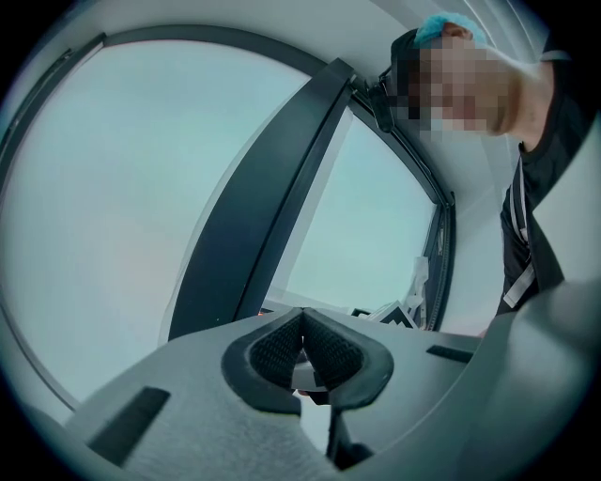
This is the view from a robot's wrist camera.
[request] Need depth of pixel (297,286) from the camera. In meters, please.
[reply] 0.431 m.
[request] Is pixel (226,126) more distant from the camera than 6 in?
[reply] Yes.
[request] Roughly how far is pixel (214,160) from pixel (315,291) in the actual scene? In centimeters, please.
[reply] 48.3 cm.
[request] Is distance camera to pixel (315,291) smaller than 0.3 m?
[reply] No.
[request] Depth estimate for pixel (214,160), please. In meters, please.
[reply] 0.297 m.
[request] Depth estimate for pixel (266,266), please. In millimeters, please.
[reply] 204 mm.
